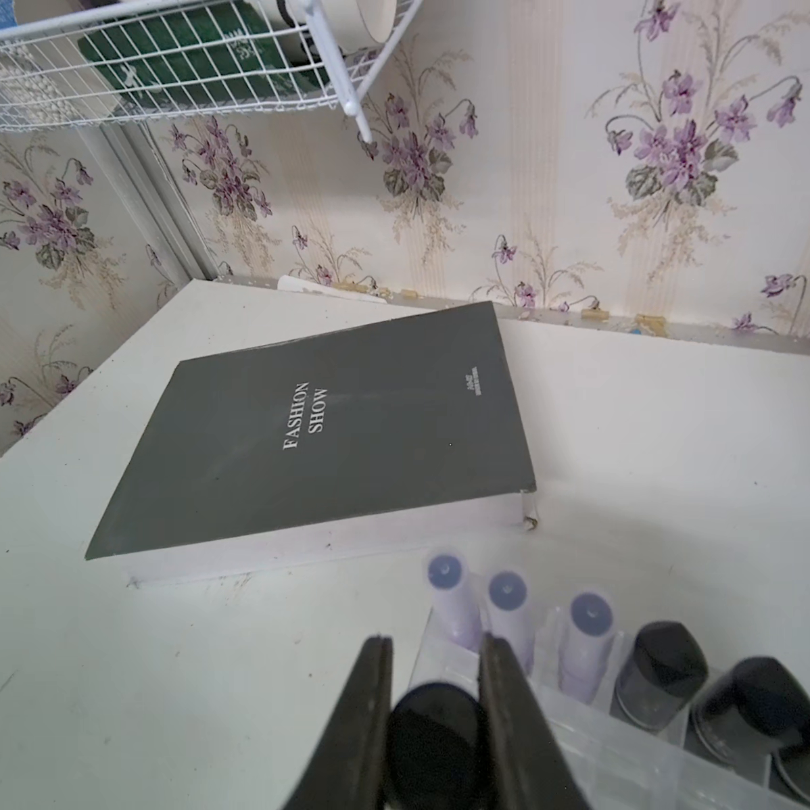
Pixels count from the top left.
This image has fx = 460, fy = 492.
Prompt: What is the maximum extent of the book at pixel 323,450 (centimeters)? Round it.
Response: 27 cm end to end.

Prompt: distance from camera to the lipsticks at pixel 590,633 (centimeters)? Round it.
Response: Close to 14 cm.

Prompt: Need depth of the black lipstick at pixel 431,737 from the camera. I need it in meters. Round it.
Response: It's 0.07 m away.

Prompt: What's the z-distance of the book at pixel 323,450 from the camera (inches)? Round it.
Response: Around 12 in.

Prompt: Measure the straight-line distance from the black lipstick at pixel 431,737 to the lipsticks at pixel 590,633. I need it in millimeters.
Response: Estimated: 83 mm.

